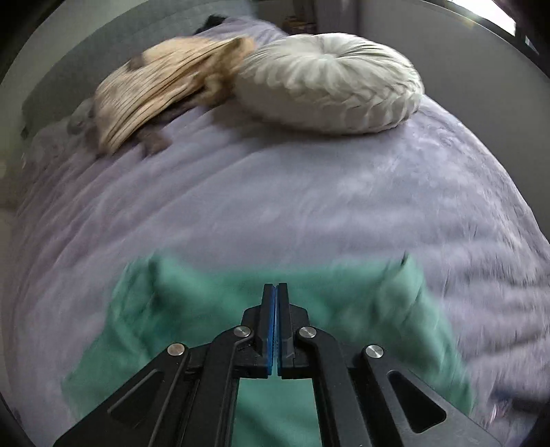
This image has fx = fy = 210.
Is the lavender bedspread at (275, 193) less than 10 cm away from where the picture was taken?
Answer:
no
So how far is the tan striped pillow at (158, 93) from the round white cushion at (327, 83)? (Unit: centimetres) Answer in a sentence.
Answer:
From the tan striped pillow at (158, 93) to the round white cushion at (327, 83) it is 35.7 cm.
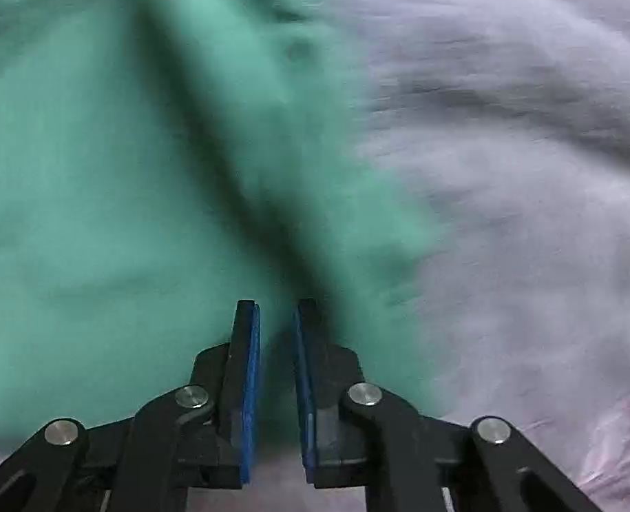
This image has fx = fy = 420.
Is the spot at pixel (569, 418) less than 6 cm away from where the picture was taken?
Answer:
no
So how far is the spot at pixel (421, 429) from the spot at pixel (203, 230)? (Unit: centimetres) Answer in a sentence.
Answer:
From the spot at pixel (421, 429) to the spot at pixel (203, 230) it is 9.5 cm.
